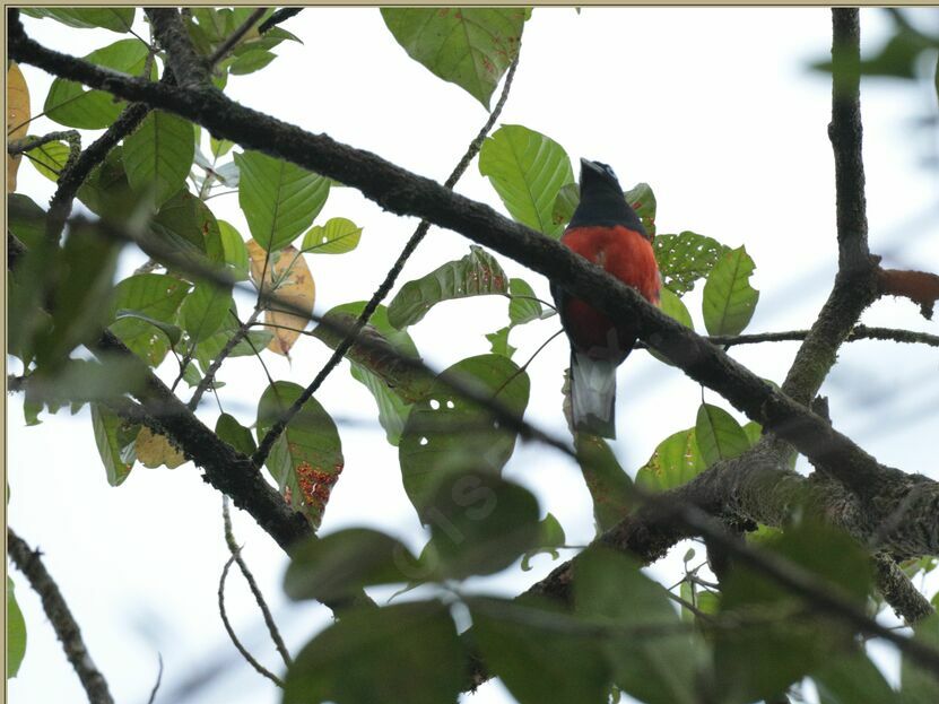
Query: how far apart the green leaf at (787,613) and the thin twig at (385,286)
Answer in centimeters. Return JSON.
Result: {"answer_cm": 75}
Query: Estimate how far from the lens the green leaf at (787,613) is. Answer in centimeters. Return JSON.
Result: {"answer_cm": 98}
